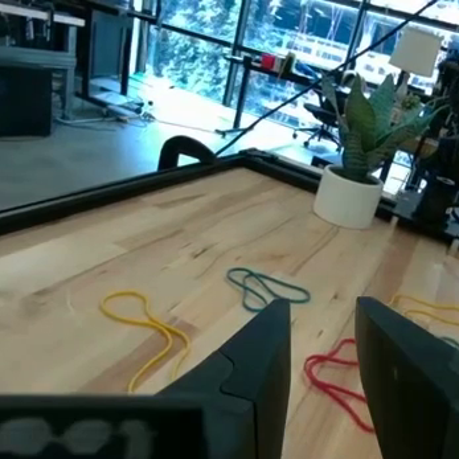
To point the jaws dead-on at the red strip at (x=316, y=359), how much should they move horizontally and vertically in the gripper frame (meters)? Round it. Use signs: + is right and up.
0.01, -0.16
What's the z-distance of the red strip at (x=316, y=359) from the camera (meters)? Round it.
0.37
